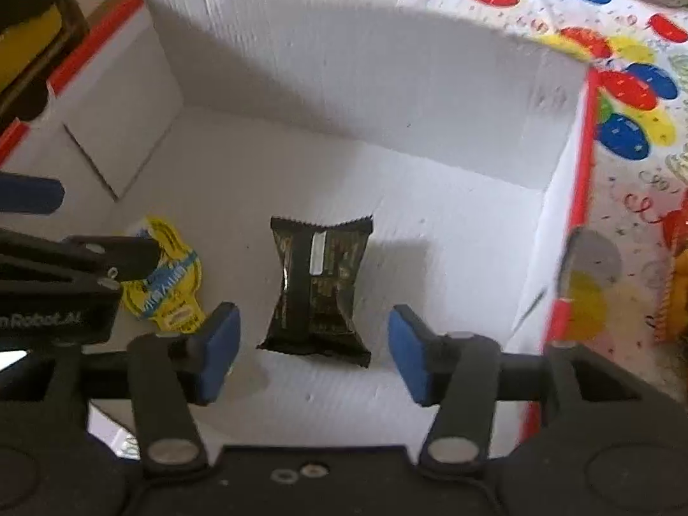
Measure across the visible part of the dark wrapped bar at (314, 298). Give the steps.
Actual size ≈ 6.7 cm
Edge pixels: (314, 354), (316, 225)
Size in pixels = √((316 − 314)² + (354 − 225)²) = 129 px
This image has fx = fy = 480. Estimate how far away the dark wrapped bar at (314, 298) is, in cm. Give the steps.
Depth = focal length × actual size ÷ size in pixels = 480 × 6.7 ÷ 129 = 24.9 cm
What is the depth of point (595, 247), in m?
0.25
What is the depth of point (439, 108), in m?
0.26
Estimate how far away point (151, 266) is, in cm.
19.0
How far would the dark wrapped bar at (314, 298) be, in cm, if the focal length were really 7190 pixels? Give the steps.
Depth = focal length × actual size ÷ size in pixels = 7190 × 6.7 ÷ 129 = 373.4 cm
